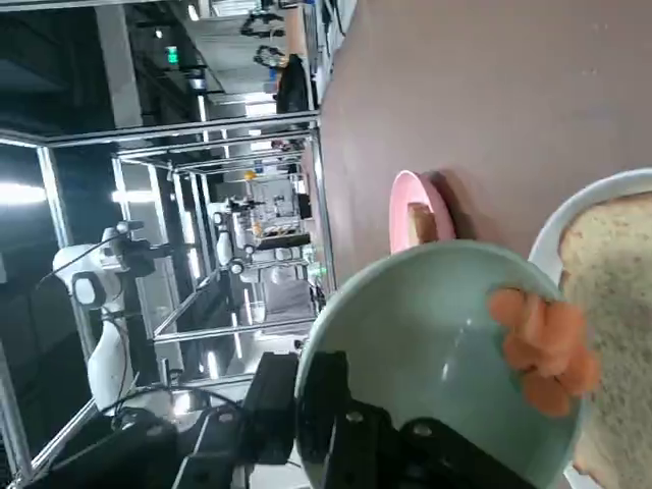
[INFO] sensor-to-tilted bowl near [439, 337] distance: 17.5 centimeters
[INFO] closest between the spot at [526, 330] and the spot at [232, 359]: the spot at [526, 330]
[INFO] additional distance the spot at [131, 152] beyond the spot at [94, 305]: 186.4 centimeters
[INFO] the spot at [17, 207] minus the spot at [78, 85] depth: -75.3 centimeters
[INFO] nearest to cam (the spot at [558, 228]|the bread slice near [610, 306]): the bread slice near [610, 306]
